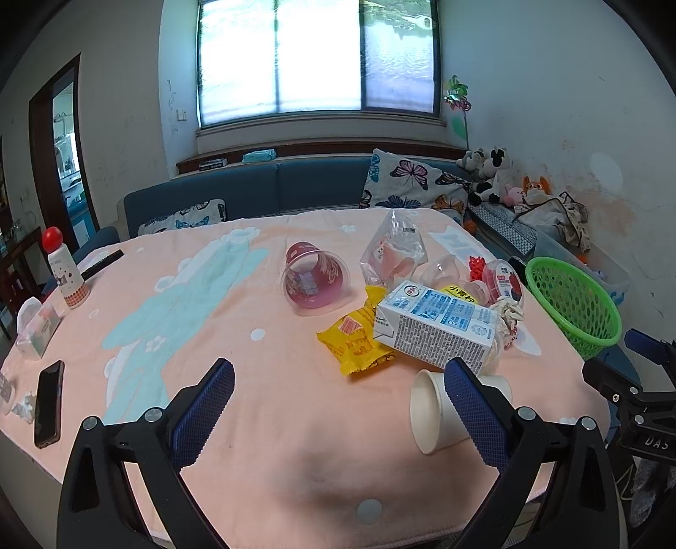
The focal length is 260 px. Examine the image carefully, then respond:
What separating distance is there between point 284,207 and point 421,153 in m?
1.012

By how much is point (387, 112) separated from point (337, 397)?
2233 mm

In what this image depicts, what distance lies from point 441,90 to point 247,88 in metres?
1.645

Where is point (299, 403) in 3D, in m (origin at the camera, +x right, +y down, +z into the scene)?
(-0.039, 0.118, 0.244)

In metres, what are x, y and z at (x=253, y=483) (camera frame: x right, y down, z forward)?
(-0.074, 0.172, 0.170)

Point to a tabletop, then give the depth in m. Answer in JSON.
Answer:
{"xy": [270, 422], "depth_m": 0.224}

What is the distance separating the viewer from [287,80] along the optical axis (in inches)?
61.94

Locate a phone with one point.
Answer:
(48, 403)

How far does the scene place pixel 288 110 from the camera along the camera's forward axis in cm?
172.8

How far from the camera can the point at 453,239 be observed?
1.811 feet

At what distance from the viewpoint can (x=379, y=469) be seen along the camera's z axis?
18.5cm

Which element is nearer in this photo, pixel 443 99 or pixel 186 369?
pixel 186 369

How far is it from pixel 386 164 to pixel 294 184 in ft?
1.649

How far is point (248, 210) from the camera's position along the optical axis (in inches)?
52.93

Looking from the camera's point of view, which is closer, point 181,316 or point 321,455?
point 321,455

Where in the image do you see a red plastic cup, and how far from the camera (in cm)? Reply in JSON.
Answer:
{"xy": [314, 278], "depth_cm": 36.2}

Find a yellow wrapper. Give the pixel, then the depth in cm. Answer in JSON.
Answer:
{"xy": [357, 342], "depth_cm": 27.1}

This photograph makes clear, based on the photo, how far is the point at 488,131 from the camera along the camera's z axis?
1258 millimetres

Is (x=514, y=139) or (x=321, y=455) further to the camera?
(x=514, y=139)

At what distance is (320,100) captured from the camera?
67.31 inches

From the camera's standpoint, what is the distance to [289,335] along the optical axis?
1.066 feet
